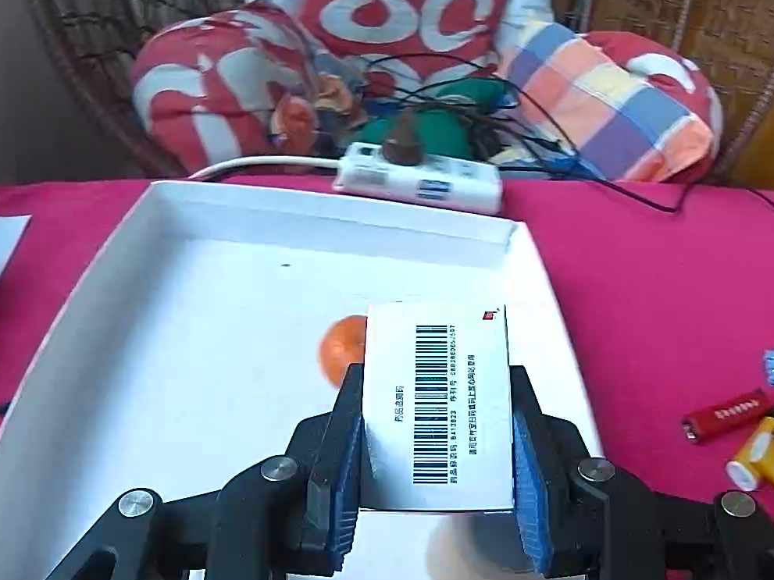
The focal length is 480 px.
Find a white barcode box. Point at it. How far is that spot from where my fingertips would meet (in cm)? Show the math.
Where the fingertips would meet: pixel (432, 390), depth ≈ 13.1 cm
White barcode box: pixel (437, 415), depth ≈ 10.0 cm
Ahead = object depth − fingertip depth = 10.0 − 13.1 = -3.1 cm
Right of the fingertips ≈ 0.1 cm
Down from the fingertips ≈ -0.2 cm
Straight-line distance = √(ahead² + right² + down²) = √((-3.1)² + 0.1² + (-0.2)²) = 3.1 cm
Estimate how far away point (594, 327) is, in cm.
31.1
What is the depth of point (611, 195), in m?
0.464
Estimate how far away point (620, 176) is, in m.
0.514
